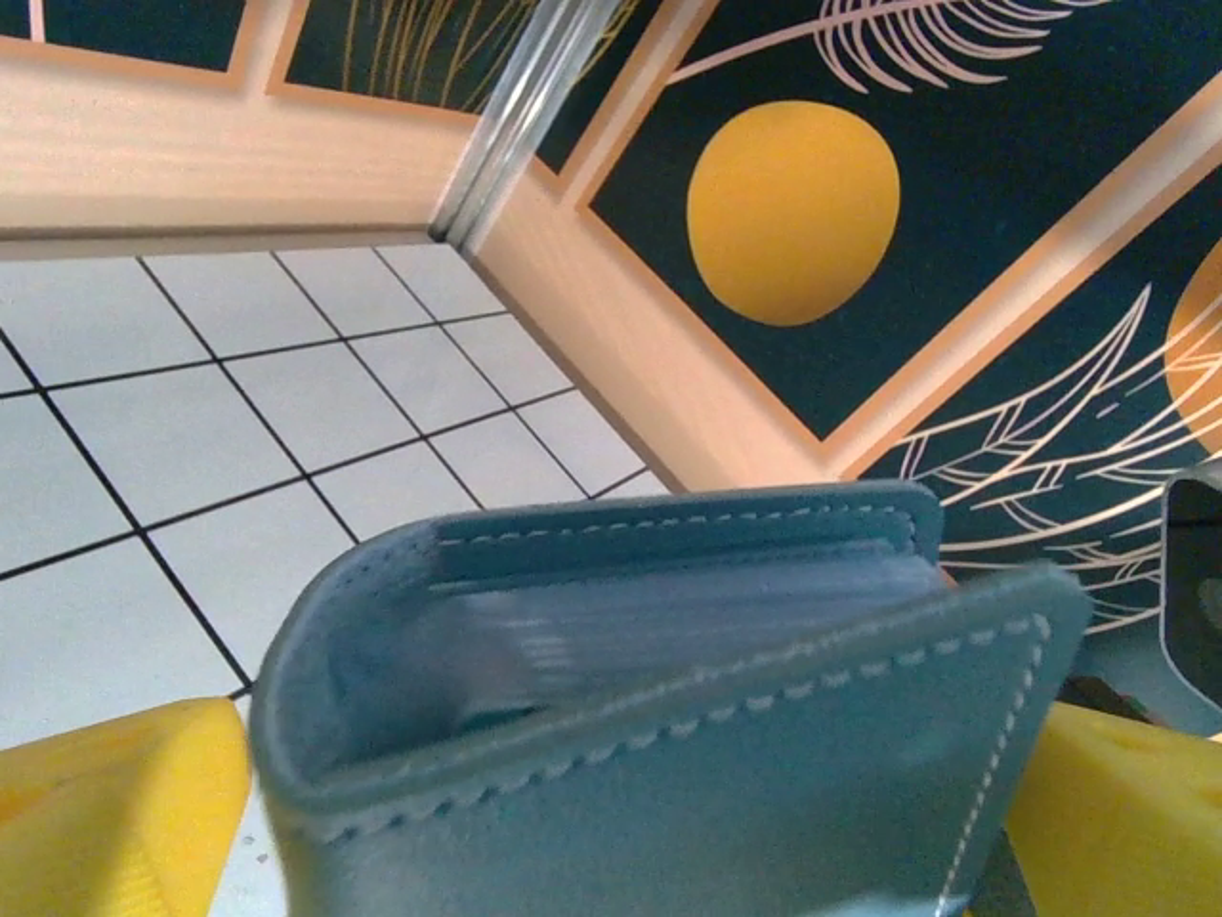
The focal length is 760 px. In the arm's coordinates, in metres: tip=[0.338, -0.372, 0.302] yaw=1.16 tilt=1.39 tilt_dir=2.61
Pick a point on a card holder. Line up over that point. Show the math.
Card holder: at (715, 705)
Where the gripper would land: (618, 737)
Error right in the image ≈ -0.010 m, after correcting for the viewing angle (in raw pixels, the point is right of the landing spot)
Error up in the image ≈ -0.015 m, after correcting for the viewing angle (in raw pixels, the point is above the landing spot)
Image right, in the arm's axes = (cos(yaw), sin(yaw)) = (cos(1.16), sin(1.16)) = (0.399, 0.917)
Image up, in the arm's axes = (-sin(yaw), cos(yaw)) = (-0.917, 0.399)
Move = error right × image right + error up × image up = -0.010 × (0.399, 0.917) + (-0.015) × (-0.917, 0.399) = (0.010, -0.015) m
Target = tip + move = (0.338, -0.372) + (0.010, -0.015) = (0.348, -0.387) m
Distance to move = √(0.010² + (-0.015)²) = 0.018 m
Already lined up (within 0.02 m)? 0.018 < 0.02, so yes
